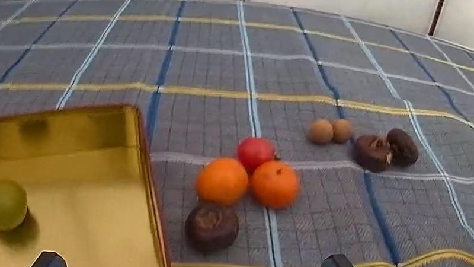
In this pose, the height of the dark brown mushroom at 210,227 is 22mm.
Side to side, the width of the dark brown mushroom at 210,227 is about 37mm.
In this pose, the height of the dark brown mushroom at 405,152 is 29mm.
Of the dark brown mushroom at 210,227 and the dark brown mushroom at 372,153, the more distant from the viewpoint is the dark brown mushroom at 372,153.
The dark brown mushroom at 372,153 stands 25mm high.
